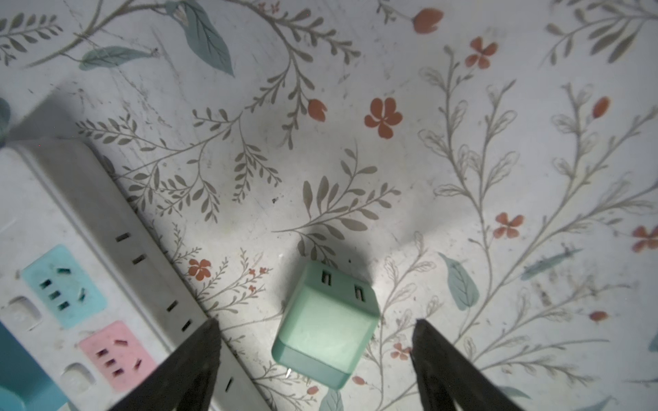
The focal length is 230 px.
The green plug @ (326, 320) and the point at (323, 294): distance? I need it in centimetres.
1.3

How far away does the point at (296, 262) sit from the point where this was shot? I need it in centimetres.
13.0

depth of the point at (124, 157)
I need it in centimetres.
12.5

How far is the white power strip @ (89, 213) from where the picture was taken? I need it in centimetres.
10.8

The white power strip @ (89, 213) is how far from the flowered mat @ (463, 142)? I need it in centimetres.
17.7

For this image, determine the depth of the point at (56, 146). I need it in centimetres.
10.8

